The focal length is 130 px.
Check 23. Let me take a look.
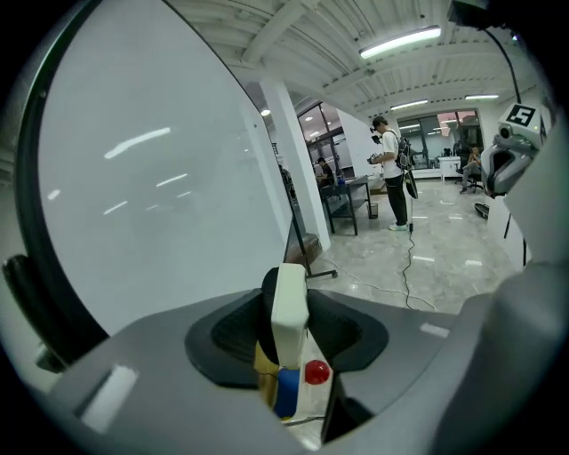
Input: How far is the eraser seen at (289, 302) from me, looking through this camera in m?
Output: 0.085 m
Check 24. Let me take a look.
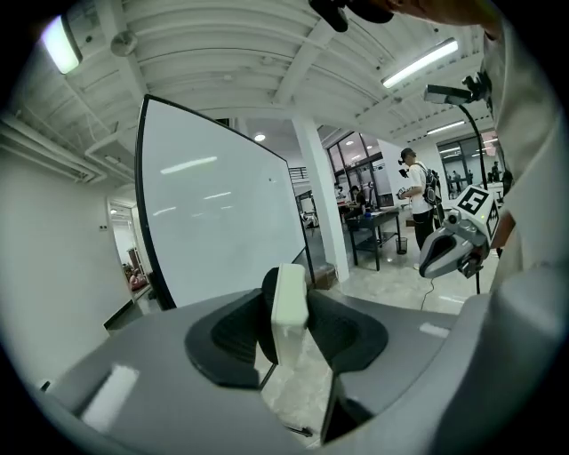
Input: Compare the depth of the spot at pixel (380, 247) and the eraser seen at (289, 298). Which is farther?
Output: the spot at pixel (380, 247)
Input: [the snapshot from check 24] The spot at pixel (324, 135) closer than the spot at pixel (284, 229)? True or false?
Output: false
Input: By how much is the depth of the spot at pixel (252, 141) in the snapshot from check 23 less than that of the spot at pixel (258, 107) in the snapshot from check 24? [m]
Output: 0.924 m
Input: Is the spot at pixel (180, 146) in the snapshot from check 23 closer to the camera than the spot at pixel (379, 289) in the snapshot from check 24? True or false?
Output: true
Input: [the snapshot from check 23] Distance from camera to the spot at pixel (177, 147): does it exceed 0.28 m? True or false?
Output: false
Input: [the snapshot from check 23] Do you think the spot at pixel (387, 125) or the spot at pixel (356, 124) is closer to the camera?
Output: the spot at pixel (387, 125)
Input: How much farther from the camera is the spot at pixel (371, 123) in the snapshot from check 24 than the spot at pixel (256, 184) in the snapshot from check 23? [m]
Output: 1.968 m
